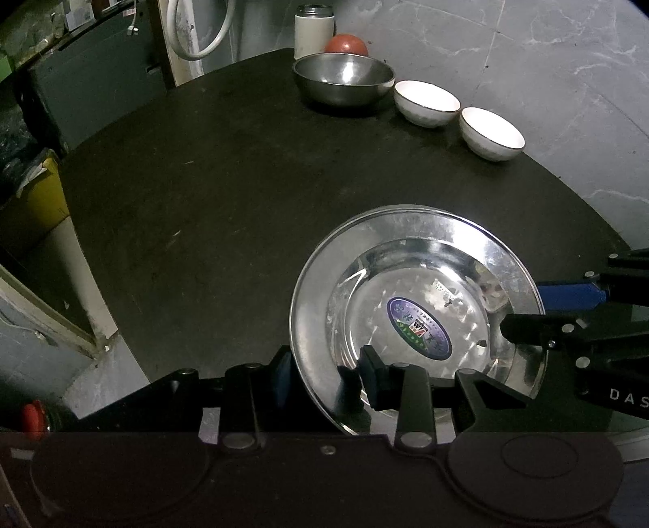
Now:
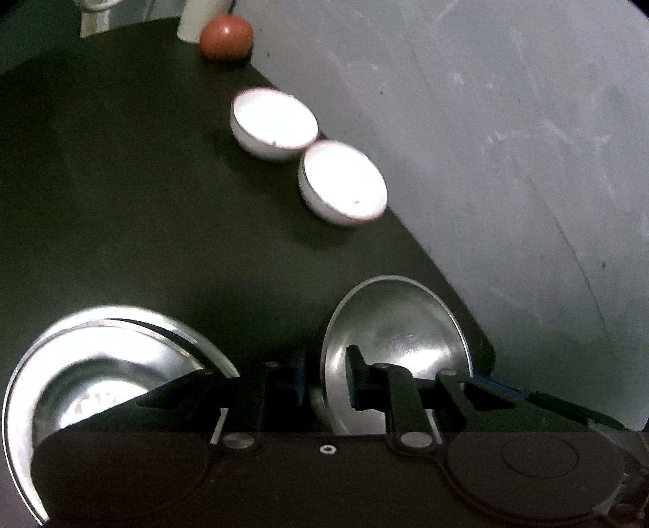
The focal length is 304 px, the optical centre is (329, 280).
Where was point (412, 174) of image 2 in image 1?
[529, 119]
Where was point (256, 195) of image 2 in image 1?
[437, 149]
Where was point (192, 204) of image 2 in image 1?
[397, 158]
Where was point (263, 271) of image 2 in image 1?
[468, 193]
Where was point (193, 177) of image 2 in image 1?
[387, 142]
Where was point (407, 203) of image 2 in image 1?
[531, 139]
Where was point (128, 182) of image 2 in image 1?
[339, 149]
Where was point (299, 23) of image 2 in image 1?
[402, 30]
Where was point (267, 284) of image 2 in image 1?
[474, 200]
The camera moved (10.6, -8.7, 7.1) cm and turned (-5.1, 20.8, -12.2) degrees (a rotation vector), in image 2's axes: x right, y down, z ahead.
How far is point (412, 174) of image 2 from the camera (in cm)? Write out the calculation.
Match in image 1: (529, 119)
Lens distortion: too large to triangulate
Depth ≈ 29.8 cm
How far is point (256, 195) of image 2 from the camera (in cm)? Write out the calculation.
Match in image 1: (437, 149)
Lens distortion: too large to triangulate
Depth ≈ 25.8 cm
